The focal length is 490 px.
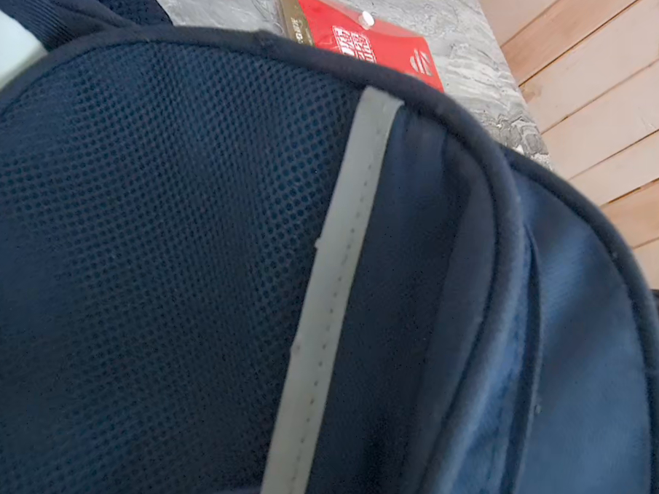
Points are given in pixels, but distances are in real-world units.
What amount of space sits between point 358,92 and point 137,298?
0.233ft

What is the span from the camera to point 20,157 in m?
0.15

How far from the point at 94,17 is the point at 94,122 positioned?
0.239ft

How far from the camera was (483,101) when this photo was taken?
511 millimetres

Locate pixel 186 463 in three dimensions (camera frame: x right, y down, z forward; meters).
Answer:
(-0.031, 0.046, 0.114)

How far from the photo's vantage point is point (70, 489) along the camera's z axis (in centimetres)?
11.7

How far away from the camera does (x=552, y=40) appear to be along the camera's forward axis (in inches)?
23.71

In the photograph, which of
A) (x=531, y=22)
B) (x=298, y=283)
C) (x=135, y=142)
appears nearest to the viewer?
(x=298, y=283)

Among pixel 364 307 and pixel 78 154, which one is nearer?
pixel 364 307

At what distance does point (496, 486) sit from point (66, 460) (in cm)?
9.6

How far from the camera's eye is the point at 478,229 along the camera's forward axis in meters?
0.10

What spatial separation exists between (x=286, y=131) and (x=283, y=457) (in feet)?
0.23

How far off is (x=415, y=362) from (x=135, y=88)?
10.4 centimetres

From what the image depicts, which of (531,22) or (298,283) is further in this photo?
(531,22)

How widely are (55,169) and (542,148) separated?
0.54 metres

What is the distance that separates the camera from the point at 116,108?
5.68 inches

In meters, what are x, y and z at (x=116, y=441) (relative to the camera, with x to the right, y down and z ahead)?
(-0.047, 0.042, 0.119)

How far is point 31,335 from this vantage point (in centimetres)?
13.0

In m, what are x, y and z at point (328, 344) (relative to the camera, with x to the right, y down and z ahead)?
(0.000, 0.021, 0.110)

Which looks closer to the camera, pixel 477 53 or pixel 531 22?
pixel 477 53

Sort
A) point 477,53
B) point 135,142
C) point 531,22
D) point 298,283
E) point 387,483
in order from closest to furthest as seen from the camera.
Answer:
point 387,483
point 298,283
point 135,142
point 477,53
point 531,22

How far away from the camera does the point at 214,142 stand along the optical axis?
131 millimetres

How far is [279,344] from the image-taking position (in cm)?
11.5
